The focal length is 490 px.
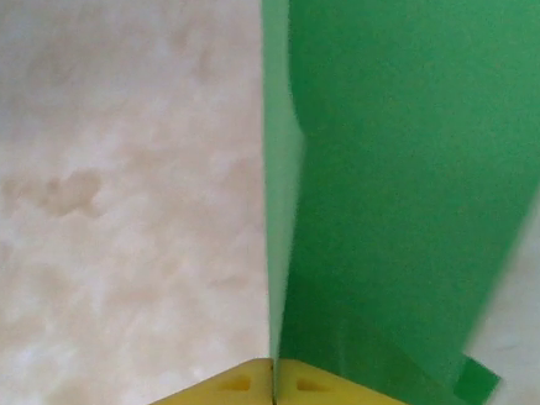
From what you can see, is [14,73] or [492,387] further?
[14,73]

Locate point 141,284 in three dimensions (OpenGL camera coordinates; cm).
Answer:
(-6.8, -4.3, -25.6)

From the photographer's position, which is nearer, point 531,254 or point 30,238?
point 531,254

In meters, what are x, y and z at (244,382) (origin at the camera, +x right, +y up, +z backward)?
(-0.004, -0.030, -0.081)

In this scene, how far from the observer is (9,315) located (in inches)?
11.09

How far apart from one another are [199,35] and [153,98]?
4.4 centimetres

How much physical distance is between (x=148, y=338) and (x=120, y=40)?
7.00 inches

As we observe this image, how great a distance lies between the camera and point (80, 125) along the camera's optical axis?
0.957ft

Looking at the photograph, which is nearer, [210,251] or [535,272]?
[535,272]

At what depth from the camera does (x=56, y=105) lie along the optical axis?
30.2 cm

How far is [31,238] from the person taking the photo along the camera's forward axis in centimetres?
28.7

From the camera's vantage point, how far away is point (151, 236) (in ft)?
0.852

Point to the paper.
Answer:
[429,122]

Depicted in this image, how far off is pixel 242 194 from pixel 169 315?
0.236 feet

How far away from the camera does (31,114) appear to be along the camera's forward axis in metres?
0.307

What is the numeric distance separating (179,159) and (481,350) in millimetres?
172

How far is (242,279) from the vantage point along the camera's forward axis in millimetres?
238

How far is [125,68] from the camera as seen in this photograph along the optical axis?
28.9 centimetres
